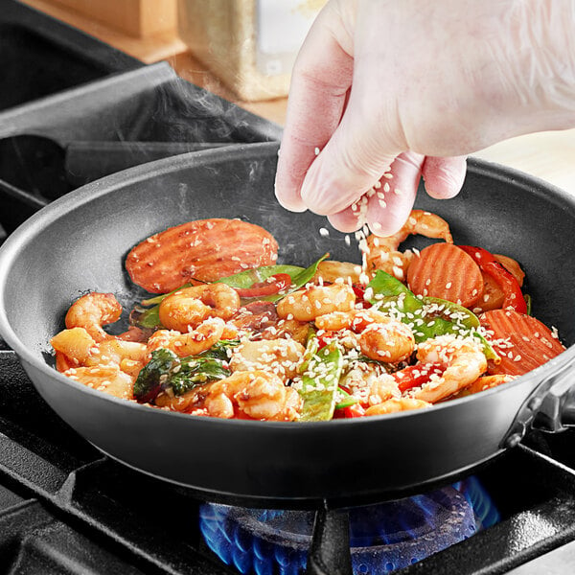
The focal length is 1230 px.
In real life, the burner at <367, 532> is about 99 millimeters long.
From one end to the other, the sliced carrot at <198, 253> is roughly 66 millimeters.
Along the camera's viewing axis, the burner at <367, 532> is 420 millimeters out.
